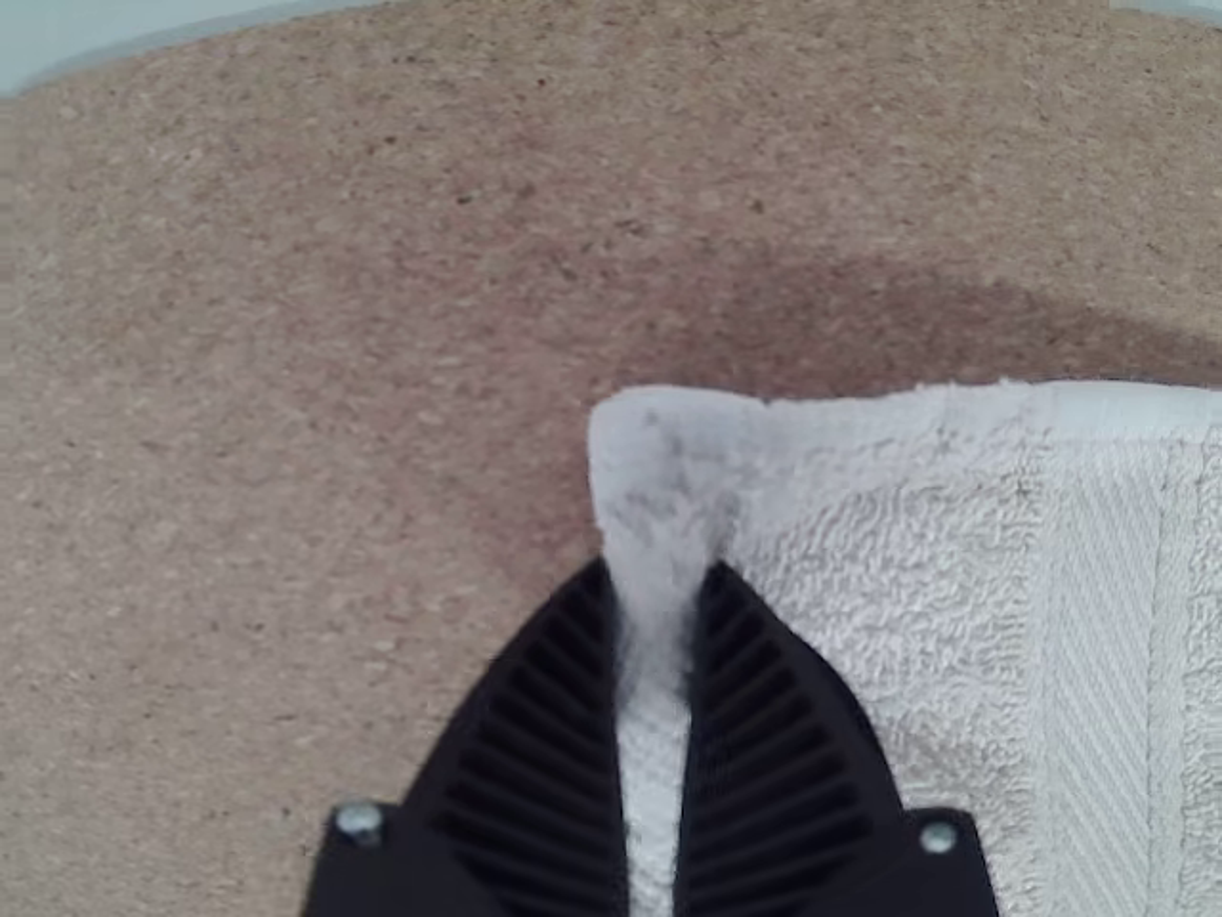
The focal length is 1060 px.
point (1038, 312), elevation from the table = 0 centimetres.
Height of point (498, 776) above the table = 2 centimetres.
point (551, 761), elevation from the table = 2 centimetres.
